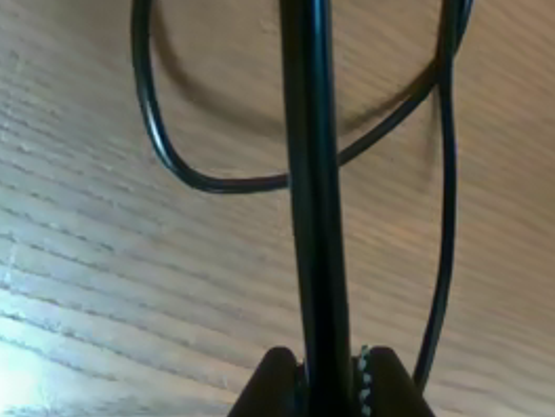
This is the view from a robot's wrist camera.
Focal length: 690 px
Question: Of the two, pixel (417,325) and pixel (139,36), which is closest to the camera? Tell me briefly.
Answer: Pixel (139,36) is in front.

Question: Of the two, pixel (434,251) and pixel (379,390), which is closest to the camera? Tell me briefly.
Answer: Pixel (379,390) is in front.

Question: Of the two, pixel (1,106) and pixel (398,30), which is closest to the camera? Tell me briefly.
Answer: Pixel (1,106) is in front.

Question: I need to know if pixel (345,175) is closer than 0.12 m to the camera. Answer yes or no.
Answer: no

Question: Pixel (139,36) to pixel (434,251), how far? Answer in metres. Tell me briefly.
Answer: Close to 0.133 m.

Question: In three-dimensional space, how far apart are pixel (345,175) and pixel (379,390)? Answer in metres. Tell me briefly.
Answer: They're about 0.152 m apart.

